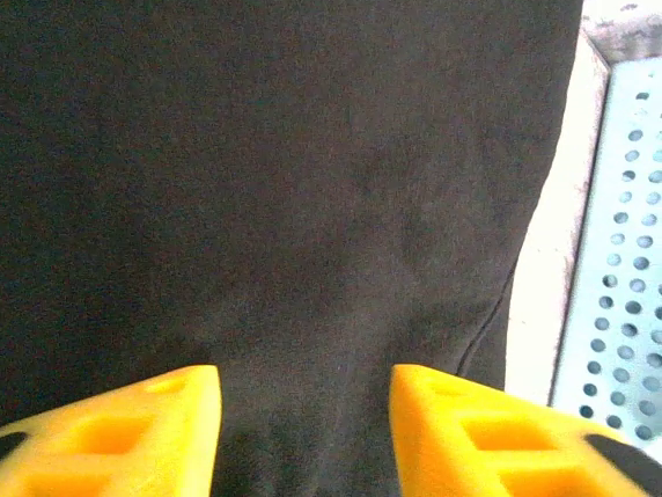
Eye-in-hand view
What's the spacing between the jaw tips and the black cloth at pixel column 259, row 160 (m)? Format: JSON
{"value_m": 0.053}
